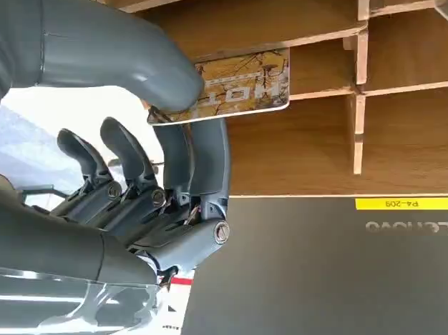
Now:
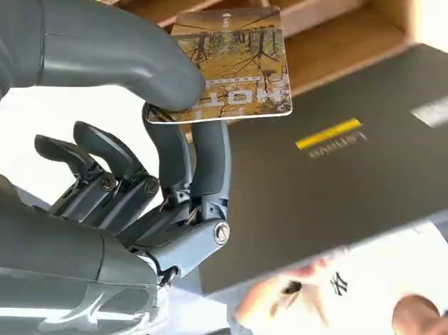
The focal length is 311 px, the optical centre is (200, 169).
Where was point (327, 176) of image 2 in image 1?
[375, 269]
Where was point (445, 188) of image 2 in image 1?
out of view
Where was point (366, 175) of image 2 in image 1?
[427, 297]
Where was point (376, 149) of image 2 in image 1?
out of view
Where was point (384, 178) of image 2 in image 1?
out of view
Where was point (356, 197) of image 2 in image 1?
[398, 323]
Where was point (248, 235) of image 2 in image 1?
[249, 303]
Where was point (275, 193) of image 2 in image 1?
[301, 260]
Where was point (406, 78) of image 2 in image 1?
out of view
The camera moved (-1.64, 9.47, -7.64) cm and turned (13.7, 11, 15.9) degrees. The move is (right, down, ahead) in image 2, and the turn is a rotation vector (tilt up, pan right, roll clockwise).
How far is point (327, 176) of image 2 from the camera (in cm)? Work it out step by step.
Same point in image 1: (375, 269)
Lens distortion: small
With the camera's turn undone = (375, 269) rotated by (-13.7, -11, -15.9) degrees = (345, 298)
Disparity in y = 298 - 176 = 122 px
Pixels from centre = 298 - 169 = 129 px
Depth = (focal length * move down - pixels from centre * move ahead) / disparity = (311 * 9.47 - 129 * (-7.64)) / 122 = (2945.17 - (-985.56)) / 122 = 3930.73 / 122 = 32.2 cm
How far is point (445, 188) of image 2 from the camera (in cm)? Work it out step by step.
Same point in image 1: out of view, so can't triangulate
Estimated depth: about 25.6 cm
